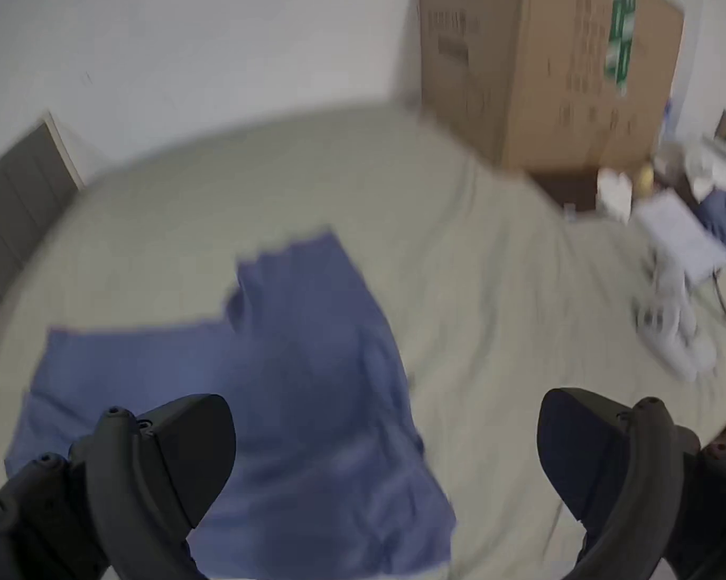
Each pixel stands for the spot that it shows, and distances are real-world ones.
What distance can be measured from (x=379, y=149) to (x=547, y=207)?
0.410 m

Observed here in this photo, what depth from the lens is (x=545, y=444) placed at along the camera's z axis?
73 millimetres

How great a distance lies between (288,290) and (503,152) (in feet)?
1.610

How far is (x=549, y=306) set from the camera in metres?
0.357

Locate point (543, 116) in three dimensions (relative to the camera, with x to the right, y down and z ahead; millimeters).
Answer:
(358, -339, 456)

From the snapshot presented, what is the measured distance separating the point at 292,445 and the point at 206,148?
944mm

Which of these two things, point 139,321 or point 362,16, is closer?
point 139,321

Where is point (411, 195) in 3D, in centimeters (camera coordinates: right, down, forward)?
(9.0, -17.5, 53.4)

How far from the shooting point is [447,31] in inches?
22.74

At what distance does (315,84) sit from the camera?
87.0cm

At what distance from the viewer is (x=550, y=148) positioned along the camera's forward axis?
0.512 metres

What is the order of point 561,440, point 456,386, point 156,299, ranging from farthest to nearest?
point 156,299
point 456,386
point 561,440

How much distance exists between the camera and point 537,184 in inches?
21.08

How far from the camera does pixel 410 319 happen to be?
14.55 inches

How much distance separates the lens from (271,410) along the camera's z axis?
1.017ft

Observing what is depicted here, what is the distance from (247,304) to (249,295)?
0.052ft

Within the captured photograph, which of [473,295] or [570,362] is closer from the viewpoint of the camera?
[570,362]

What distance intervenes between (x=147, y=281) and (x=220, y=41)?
2.719 feet

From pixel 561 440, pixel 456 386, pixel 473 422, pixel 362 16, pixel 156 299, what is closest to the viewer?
pixel 561 440

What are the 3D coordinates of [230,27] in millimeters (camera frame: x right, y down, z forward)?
(-452, -828, 658)

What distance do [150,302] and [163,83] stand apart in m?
0.876

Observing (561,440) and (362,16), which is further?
(362,16)

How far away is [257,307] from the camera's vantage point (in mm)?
400
